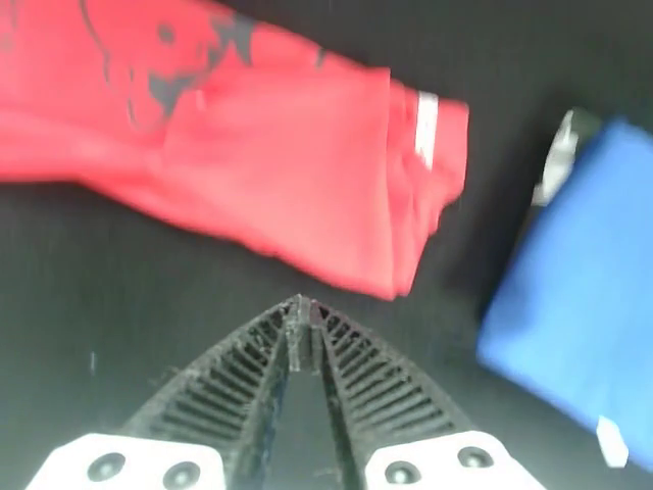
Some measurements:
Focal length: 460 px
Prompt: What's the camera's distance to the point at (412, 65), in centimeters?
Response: approx. 27.6 cm

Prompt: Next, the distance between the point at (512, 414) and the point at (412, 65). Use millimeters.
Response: approx. 224 mm

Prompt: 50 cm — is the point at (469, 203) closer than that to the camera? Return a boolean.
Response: true

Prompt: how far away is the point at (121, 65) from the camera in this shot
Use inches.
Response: approx. 10.2 in

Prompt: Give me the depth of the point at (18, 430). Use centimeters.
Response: approx. 26.6 cm

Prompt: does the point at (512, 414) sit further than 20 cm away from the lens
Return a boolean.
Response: true

